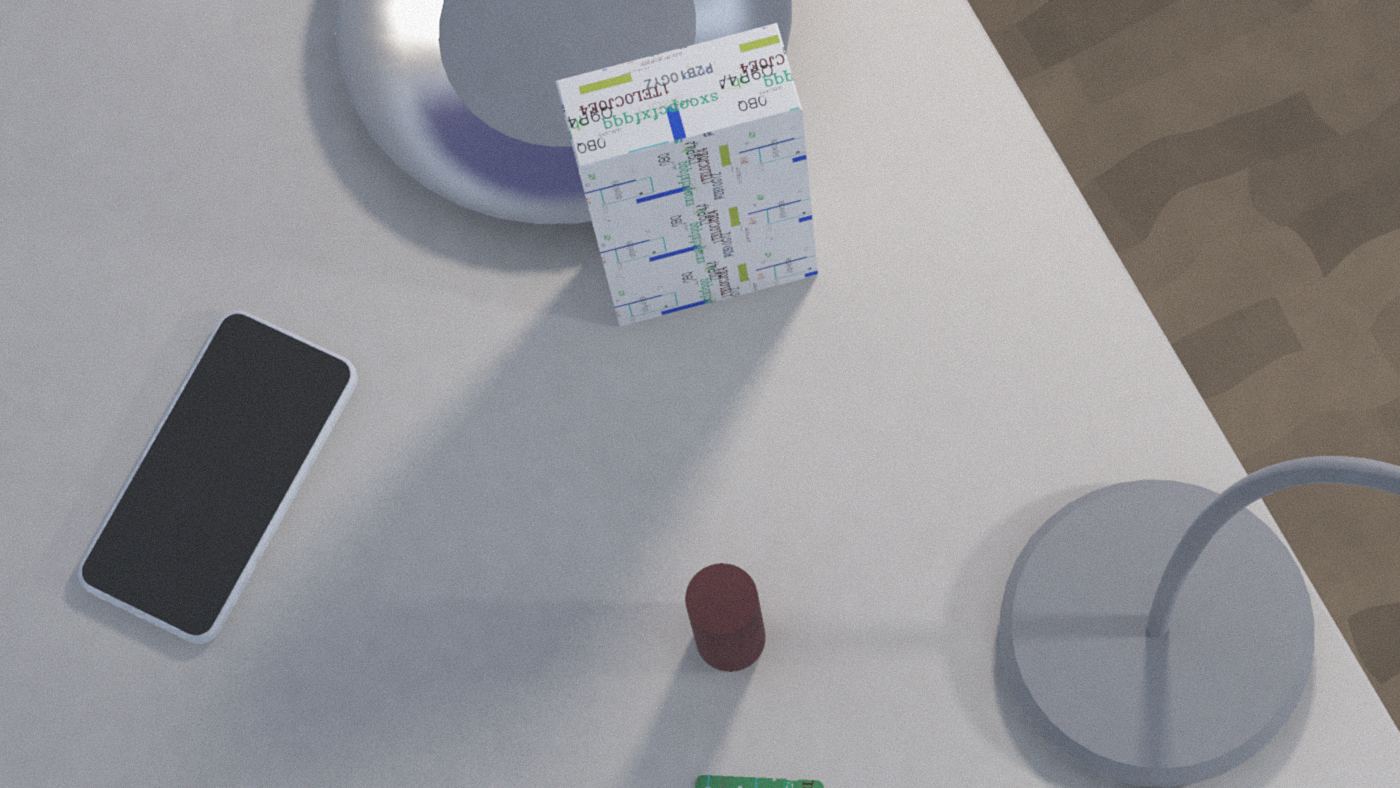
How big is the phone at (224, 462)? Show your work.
Physical size ≈ 14.1 cm
Endpoints: (139, 617), (295, 335)
Size in pixels = √((295 − 139)² + (617 − 335)²) = 322 px
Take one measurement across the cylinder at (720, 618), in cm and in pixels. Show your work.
Physical size ≈ 2.8 cm
Endpoints: (691, 624), (760, 610)
Size in pixels = √((760 − 691)² + (624 − 610)²) = 70 px
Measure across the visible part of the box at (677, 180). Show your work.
Physical size ≈ 9.0 cm
Endpoints: (588, 203), (805, 147)
Size in pixels = √((805 − 588)² + (203 − 147)²) = 224 px
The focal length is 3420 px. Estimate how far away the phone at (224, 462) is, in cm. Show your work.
Depth = focal length × physical size / size in pixels = 3420 × 14.1 / 322 = 149.8 cm
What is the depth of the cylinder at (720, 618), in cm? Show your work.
Depth = focal length × physical size / size in pixels = 3420 × 2.8 / 70 = 136.8 cm
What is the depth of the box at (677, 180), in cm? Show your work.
Depth = focal length × physical size / size in pixels = 3420 × 9.0 / 224 = 137.4 cm
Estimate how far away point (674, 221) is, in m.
1.405
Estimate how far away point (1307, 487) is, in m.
2.243
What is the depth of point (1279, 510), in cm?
223.9
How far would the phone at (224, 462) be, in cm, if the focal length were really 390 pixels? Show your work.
Depth = focal length × physical size / size in pixels = 390 × 14.1 / 322 = 17.1 cm
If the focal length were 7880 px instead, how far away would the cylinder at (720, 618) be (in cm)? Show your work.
Depth = focal length × physical size / size in pixels = 7880 × 2.8 / 70 = 315.2 cm
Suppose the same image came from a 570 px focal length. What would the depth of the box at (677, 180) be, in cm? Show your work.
Depth = focal length × physical size / size in pixels = 570 × 9.0 / 224 = 22.9 cm
